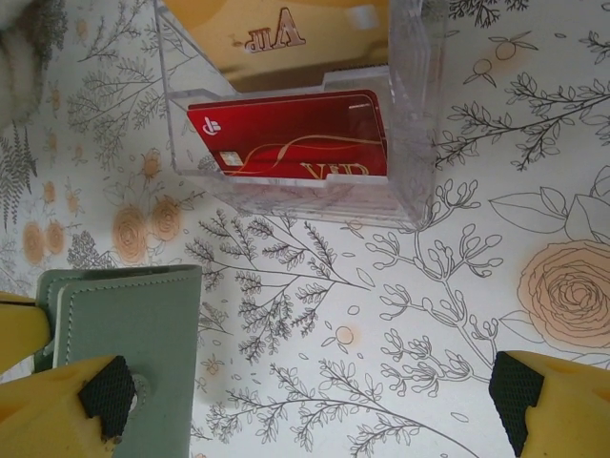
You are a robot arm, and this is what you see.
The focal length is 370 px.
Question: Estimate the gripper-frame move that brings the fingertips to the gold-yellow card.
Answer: 1 inch left, 3 inches up and 4 inches forward

